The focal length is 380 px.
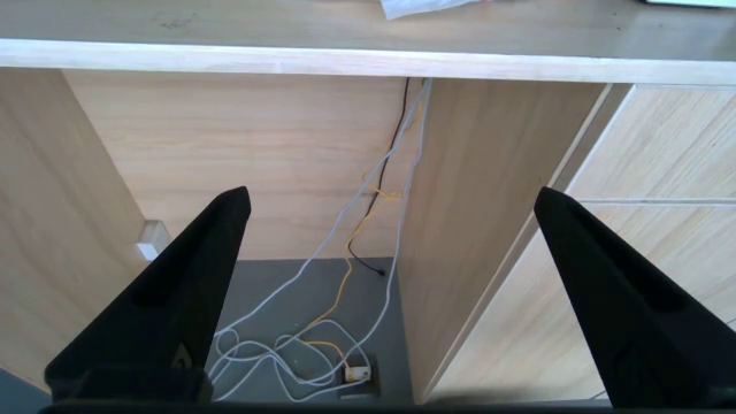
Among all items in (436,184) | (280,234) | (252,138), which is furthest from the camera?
(280,234)

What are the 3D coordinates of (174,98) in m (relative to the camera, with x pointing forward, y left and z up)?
(0.778, 0.386, 0.246)

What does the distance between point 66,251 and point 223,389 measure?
0.51m

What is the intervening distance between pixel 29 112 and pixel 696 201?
1001 mm

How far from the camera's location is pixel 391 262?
1.22 m

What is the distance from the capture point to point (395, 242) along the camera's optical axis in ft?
3.85

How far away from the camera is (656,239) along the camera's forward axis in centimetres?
50.5

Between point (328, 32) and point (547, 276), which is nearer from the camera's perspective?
point (328, 32)

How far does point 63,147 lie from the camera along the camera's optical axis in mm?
733

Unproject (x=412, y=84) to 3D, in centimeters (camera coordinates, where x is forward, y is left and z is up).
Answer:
(76.9, -10.0, 27.0)

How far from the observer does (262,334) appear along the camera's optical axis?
107.0 centimetres

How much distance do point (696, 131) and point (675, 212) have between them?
0.15m

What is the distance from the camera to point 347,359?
3.404ft

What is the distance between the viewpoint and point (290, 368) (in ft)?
3.36

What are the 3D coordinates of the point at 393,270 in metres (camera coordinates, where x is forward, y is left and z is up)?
(1.190, -0.097, -0.167)

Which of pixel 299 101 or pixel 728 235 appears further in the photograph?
pixel 299 101

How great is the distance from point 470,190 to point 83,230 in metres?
0.77

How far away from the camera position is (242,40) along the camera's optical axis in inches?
9.98

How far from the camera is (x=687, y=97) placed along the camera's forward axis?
0.995ft

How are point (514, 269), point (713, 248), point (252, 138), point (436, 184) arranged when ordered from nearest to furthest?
point (514, 269) < point (713, 248) < point (436, 184) < point (252, 138)

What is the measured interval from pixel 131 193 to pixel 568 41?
100.9 cm

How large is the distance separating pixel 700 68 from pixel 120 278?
3.560 feet

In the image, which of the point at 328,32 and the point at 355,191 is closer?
the point at 328,32
